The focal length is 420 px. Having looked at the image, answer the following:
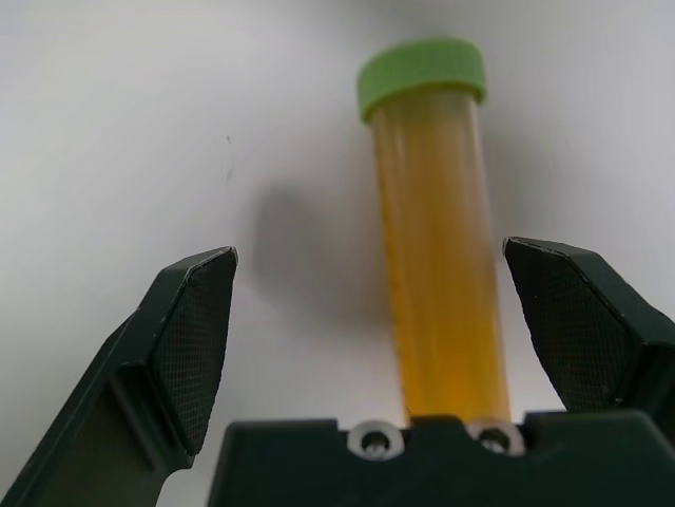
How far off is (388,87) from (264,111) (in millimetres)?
50

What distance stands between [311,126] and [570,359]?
3.54 inches

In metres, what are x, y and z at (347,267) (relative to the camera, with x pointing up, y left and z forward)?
(-0.005, -0.004, 0.121)

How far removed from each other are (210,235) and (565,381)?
0.313ft

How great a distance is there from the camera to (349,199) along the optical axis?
122 mm

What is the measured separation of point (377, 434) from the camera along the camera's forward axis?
2.22 inches

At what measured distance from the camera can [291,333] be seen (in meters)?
0.12

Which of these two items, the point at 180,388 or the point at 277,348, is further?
the point at 277,348

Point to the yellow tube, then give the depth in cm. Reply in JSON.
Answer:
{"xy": [438, 255], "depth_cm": 8.7}

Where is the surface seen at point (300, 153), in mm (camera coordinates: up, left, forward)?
(29, 10, 124)

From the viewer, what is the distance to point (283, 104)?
0.409ft

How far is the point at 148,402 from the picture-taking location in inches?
2.45

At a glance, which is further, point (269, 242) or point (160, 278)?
point (269, 242)

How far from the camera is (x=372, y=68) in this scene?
8.9 centimetres

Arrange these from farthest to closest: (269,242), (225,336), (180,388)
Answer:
(269,242) > (225,336) > (180,388)

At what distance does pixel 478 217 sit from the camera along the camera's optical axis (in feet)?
0.29

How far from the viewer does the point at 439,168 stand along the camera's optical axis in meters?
0.09

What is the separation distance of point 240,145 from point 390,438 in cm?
9.6
